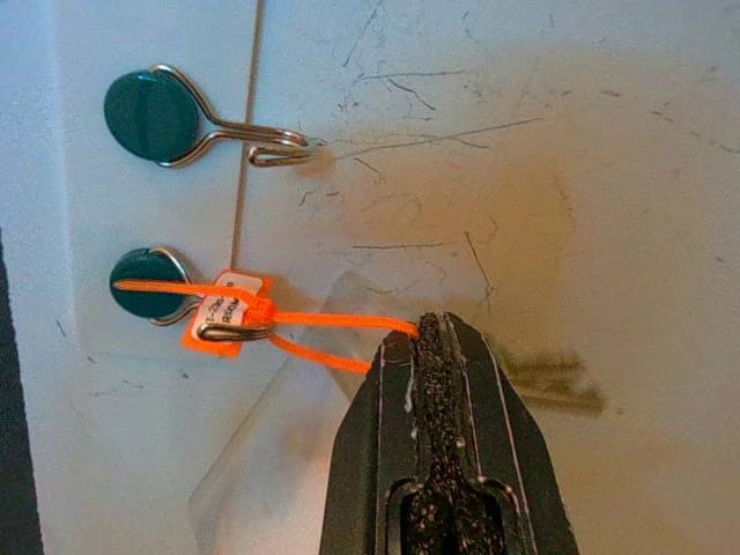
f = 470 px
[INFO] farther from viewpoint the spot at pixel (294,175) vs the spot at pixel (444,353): The spot at pixel (294,175).
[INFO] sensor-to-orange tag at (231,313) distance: 11.8 centimeters.
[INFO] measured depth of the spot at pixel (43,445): 13.4 centimeters.
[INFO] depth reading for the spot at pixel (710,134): 11.2 centimeters.
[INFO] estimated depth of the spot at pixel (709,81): 10.7 centimeters.
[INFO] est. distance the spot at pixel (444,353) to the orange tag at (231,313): 5.7 centimeters.
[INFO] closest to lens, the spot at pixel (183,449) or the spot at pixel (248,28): The spot at pixel (248,28).
